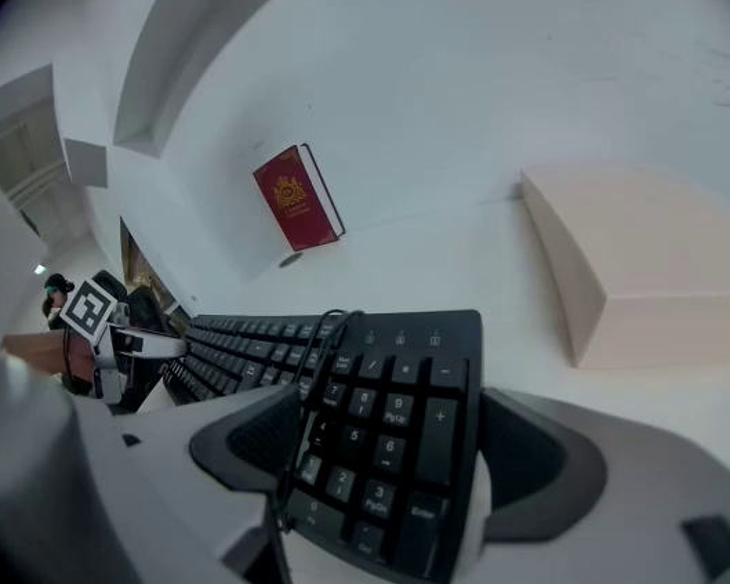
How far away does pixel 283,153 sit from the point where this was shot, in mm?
372 mm
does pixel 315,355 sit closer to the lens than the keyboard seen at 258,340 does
yes
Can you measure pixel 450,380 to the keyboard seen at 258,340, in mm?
130 mm
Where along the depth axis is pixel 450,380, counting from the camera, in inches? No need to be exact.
4 in
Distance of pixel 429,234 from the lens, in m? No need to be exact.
0.31 m
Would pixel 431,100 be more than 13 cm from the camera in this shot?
yes
